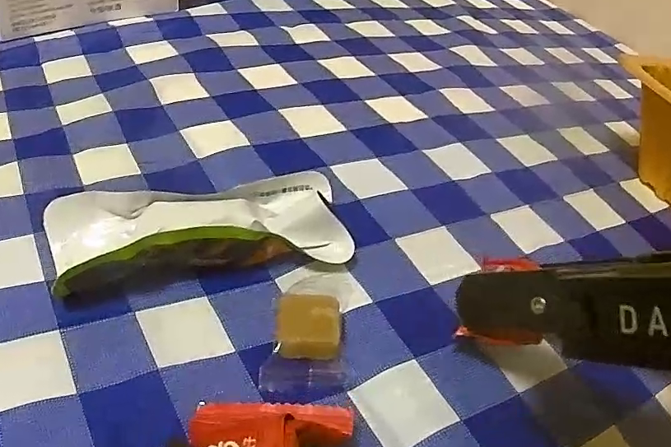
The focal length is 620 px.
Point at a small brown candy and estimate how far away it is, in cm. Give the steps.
Location: (305, 318)
Edge pixels: (276, 327), (341, 327)
Span in pixels = 341 - 276 = 65 px
Real span ≈ 2.2 cm
Distance from the camera = focal length × real span / span in pixels = 620 × 2.2 / 65 = 21.0 cm
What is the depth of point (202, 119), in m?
0.304
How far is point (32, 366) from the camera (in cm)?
19.2
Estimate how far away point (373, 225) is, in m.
0.252
